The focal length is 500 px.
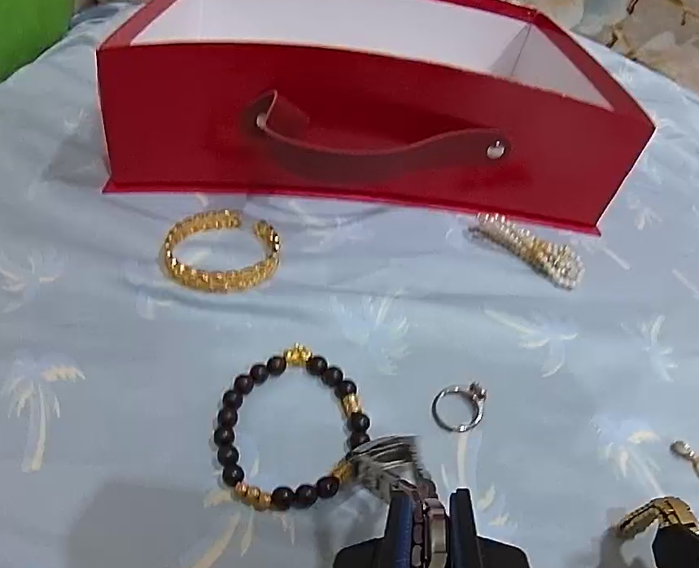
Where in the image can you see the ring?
(459, 408)

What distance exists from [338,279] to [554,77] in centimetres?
29.7

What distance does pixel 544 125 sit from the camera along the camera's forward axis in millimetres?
262

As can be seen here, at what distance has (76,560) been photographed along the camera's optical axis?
136mm

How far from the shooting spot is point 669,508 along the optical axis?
0.478ft

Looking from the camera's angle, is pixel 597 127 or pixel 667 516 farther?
pixel 597 127

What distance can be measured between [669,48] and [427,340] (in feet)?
2.063

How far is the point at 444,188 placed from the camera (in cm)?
29.6

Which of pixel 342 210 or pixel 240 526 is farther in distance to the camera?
pixel 342 210

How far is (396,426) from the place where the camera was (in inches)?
7.55

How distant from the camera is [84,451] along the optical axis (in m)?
0.166

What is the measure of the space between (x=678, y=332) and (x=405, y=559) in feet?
0.859

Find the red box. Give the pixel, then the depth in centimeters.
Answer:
(349, 131), 26.7 centimeters

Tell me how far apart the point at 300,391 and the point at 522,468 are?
96mm

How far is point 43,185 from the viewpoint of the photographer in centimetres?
27.7

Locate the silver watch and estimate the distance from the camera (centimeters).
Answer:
(426, 554), 9.8 centimeters

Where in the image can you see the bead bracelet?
(288, 428)

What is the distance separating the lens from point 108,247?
244 mm

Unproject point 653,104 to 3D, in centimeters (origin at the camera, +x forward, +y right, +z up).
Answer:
(49.6, 34.7, 23.4)

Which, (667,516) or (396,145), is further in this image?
(396,145)

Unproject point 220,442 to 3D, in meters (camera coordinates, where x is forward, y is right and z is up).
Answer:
(0.174, -0.049, -0.056)
